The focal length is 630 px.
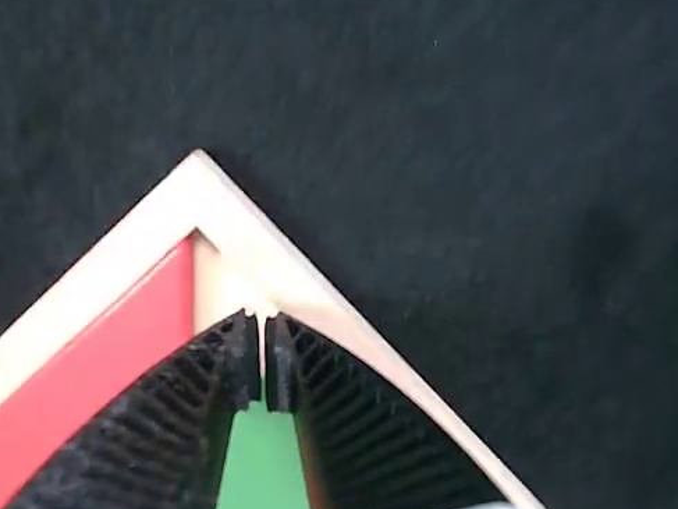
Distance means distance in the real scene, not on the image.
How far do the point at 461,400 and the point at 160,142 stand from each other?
0.284ft

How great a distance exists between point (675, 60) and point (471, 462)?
0.090m

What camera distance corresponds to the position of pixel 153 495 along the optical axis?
8.4 centimetres

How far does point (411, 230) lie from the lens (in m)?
0.134

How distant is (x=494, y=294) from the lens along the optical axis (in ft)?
0.457

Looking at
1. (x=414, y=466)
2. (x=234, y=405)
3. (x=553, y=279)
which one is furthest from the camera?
(x=553, y=279)

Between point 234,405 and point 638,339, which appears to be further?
point 638,339

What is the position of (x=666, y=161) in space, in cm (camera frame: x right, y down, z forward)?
(6.7, -1.9, 13.4)

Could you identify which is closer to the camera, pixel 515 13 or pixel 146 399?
pixel 146 399

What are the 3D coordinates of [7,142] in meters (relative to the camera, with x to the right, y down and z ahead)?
(-0.065, -0.022, 0.121)

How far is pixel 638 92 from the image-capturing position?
130mm

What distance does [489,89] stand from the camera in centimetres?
12.7

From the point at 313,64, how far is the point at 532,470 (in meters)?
0.105

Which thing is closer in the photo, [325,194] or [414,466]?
[414,466]

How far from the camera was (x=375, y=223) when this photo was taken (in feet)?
0.435

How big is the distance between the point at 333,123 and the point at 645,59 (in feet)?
0.205

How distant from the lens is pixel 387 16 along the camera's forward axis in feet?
0.399

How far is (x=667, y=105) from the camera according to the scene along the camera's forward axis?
131 mm

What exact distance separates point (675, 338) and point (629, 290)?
0.016 m

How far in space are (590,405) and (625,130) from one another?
0.202 ft

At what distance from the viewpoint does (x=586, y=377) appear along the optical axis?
0.146 meters

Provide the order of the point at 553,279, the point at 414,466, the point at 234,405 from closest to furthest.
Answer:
the point at 414,466
the point at 234,405
the point at 553,279

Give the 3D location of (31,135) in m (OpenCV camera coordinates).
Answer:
(-0.060, -0.023, 0.121)
